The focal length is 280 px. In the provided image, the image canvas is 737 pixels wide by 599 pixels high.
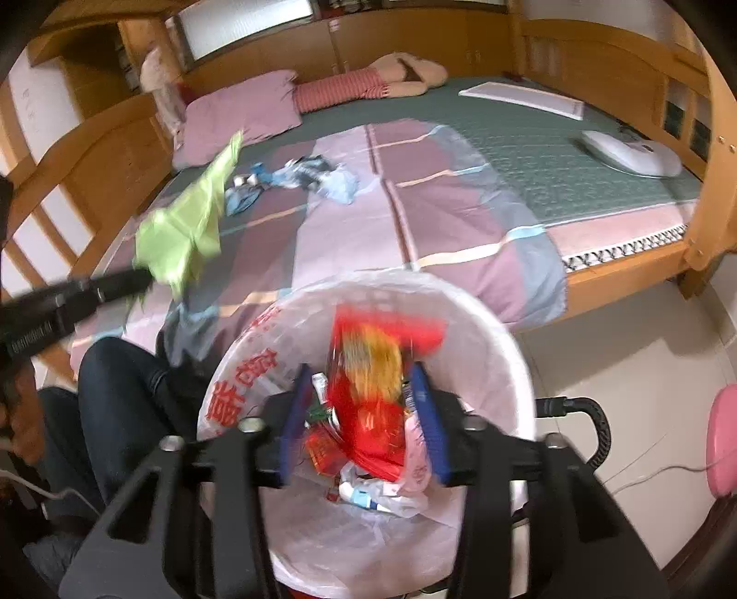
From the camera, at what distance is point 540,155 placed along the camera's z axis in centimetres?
47.5

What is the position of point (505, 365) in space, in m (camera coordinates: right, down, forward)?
(0.096, 0.046, 0.176)

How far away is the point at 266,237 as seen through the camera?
44.4 centimetres

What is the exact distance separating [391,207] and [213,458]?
0.411 metres

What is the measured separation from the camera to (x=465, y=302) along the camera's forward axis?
0.216 metres

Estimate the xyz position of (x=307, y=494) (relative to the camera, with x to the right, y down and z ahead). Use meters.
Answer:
(-0.070, 0.231, 0.271)

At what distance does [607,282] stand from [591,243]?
0.068 m

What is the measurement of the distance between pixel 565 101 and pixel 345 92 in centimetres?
97.5

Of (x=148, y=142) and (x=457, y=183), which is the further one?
(x=148, y=142)

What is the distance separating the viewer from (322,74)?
1156mm

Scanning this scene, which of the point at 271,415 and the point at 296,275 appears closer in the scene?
the point at 271,415

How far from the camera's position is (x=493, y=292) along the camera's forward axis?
0.313 metres

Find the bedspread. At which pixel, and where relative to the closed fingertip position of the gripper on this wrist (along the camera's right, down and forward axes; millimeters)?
(461, 221), offset (129, -142, 237)

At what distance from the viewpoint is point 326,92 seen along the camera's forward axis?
0.968 metres

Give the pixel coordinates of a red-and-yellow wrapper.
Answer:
(369, 369)

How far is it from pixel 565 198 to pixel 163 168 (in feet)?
4.619

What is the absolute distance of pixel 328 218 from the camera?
43.0cm

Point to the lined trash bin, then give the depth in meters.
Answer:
(498, 350), 0.184 meters

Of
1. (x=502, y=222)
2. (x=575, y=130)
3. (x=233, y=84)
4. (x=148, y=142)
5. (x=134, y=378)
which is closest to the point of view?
(x=134, y=378)

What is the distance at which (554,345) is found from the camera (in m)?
0.604
